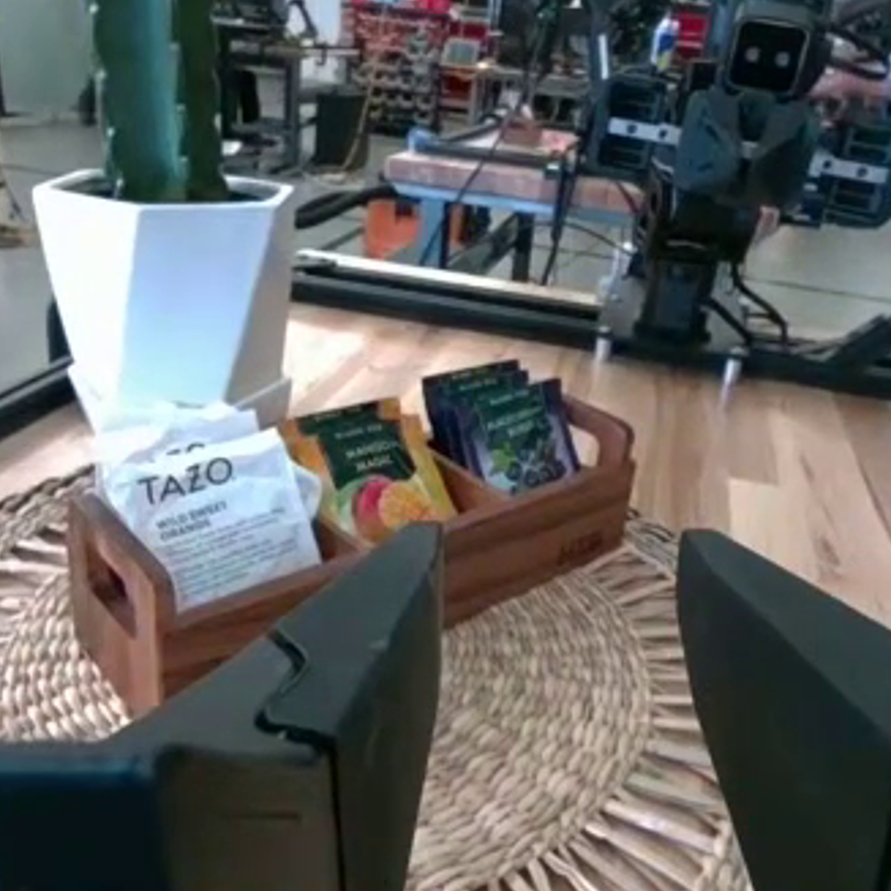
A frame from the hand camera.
Along where the gripper points, the separation between its tips and the wooden box at pixel (535,546) is 25.2 centimeters.
For the fingers to line up with the tea at pixel (336,475), the hand should shift 8.0 centimeters to the left.
The tea at pixel (336,475) sits 37.5 centimeters from the camera.
The remaining forward travel before the fingers are even with the white pot at pixel (167,265) is 37.1 centimeters.
